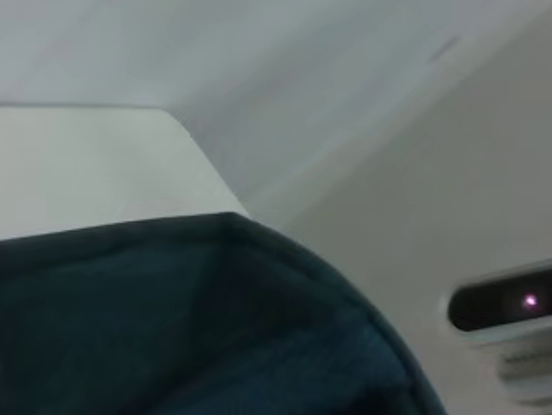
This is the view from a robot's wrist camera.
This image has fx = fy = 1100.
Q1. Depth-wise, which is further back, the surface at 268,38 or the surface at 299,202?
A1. The surface at 299,202.

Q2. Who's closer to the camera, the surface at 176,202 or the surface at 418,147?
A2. The surface at 176,202.

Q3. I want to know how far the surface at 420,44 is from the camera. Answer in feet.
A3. 4 ft.

